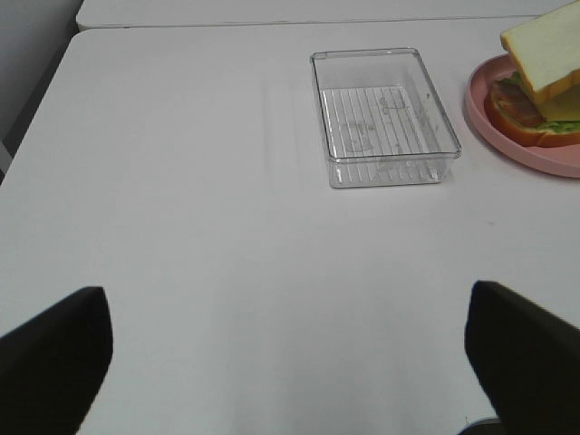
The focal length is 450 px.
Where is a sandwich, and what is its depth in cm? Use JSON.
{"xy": [532, 106], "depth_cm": 51.5}
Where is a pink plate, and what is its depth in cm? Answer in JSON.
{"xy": [560, 160], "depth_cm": 47.2}
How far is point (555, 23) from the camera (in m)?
0.484
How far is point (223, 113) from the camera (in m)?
0.559
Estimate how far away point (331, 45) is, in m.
0.658
